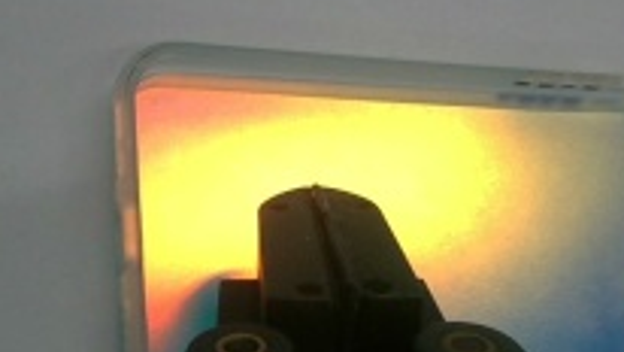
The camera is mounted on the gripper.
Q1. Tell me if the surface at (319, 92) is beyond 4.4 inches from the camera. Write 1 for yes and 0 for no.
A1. 1

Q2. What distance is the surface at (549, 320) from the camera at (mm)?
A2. The estimated depth of the surface at (549, 320) from the camera is 151 millimetres.

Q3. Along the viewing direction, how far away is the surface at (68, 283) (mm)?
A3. From where the picture was taken, the surface at (68, 283) is about 114 millimetres away.

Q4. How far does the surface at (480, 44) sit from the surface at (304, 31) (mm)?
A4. The Euclidean distance from the surface at (304, 31) to the surface at (480, 44) measures 47 millimetres.

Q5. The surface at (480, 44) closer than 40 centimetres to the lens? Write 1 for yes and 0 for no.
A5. 1

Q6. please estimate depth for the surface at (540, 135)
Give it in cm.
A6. The surface at (540, 135) appears at a camera distance of 17.2 centimetres.

